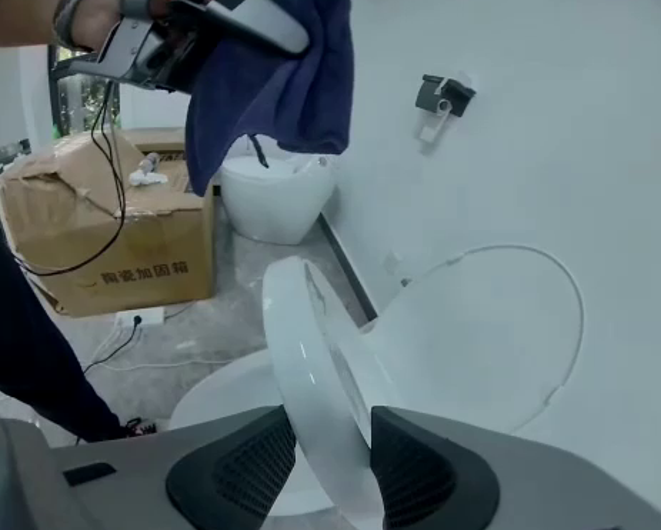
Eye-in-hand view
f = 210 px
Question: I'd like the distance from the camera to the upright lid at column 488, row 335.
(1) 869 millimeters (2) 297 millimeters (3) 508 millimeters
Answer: (2)

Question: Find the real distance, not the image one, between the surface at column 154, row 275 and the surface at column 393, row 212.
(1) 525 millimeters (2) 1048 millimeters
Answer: (2)

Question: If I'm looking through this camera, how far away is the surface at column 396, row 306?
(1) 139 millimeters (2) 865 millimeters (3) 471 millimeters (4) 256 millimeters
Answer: (3)

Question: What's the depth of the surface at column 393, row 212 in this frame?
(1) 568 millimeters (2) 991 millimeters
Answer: (2)

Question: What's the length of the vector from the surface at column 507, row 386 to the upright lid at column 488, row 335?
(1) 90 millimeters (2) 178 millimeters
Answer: (1)

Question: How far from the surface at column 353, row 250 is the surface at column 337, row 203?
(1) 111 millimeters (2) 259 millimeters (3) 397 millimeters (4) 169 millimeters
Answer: (3)

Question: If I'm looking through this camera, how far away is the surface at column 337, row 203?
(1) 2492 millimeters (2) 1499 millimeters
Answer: (2)

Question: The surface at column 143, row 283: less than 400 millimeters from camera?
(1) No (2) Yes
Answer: (1)

